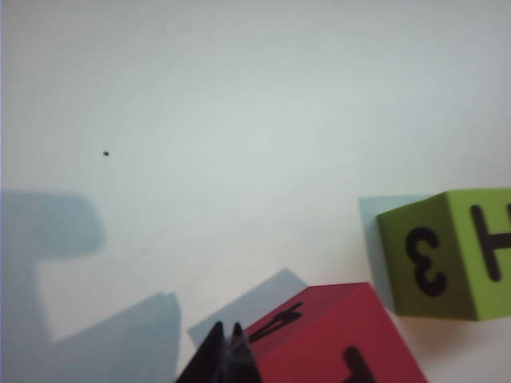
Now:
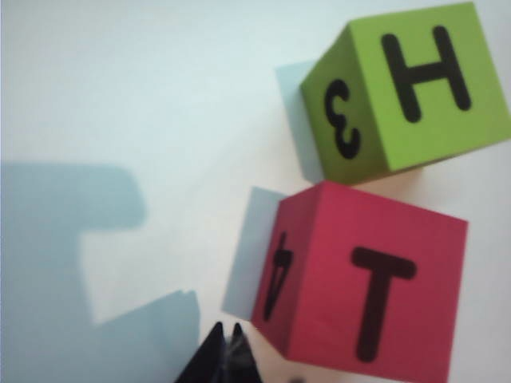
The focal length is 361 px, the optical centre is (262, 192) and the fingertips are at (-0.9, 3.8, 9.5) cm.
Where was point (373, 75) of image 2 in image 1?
[464, 236]
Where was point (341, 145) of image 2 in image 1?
[421, 281]
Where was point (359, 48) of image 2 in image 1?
[454, 213]
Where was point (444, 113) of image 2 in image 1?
out of view
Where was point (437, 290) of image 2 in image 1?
out of view
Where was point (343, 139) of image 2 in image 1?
[425, 277]
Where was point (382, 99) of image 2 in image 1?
[471, 258]
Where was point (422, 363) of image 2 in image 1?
out of view
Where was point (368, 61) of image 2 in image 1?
[461, 224]
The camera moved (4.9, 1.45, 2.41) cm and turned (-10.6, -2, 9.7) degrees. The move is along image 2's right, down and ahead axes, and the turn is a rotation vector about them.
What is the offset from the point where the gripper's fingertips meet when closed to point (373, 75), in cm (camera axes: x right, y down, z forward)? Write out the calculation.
Match in image 1: (464, 236)
Lens distortion: small
Corrected for the turn = (464, 236) rotated by (10.6, 2, -9.7) degrees = (481, 133)
Disparity in x = 481 − 373 = 108 px
Pixels from centre = 481 − 262 = 219 px
Depth = (focal length × move right − pixels from centre × move ahead) ÷ disparity = (361 × 4.9 − 219 × 2.41) ÷ 108 = (1768.9 − 527.79) ÷ 108 = 1241.11 ÷ 108 = 11.5 cm
Right of the camera = (x − centre x) × depth ÷ focal length = (373 − 262) × 11.5 ÷ 361 = 3.5 cm
Down from the camera = (y − centre y) × depth ÷ focal length = (75 − 192) × 11.5 ÷ 361 = -3.7 cm
Offset = (right, down, depth) − fingertips = (3.5, -3.7, 11.5) − (-0.9, 3.8, 9.5) = (4.4, -7.5, 2.0) cm
If I closed now, would that point be between the fingertips? no
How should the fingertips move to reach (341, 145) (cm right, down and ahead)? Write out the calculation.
Match in image 1: (421, 281)
Lens distortion: small
Corrected for the turn = (421, 281) rotated by (10.6, 2, -9.7) degrees = (440, 185)
Disparity in x = 440 − 341 = 99 px
Pixels from centre = 440 − 262 = 178 px
Depth = (focal length × move right − pixels from centre × move ahead) ÷ disparity = (361 × 4.9 − 178 × 2.41) ÷ 99 = (1768.9 − 428.98) ÷ 99 = 1339.92 ÷ 99 = 13.5 cm
Right of the camera = (x − centre x) × depth ÷ focal length = (341 − 262) × 13.5 ÷ 361 = 3.0 cm
Down from the camera = (y − centre y) × depth ÷ focal length = (145 − 192) × 13.5 ÷ 361 = -1.8 cm
Offset = (right, down, depth) − fingertips = (3.0, -1.8, 13.5) − (-0.9, 3.8, 9.5) = (3.9, -5.6, 4.0) cm
If I closed now, would that point be between the fingertips? no
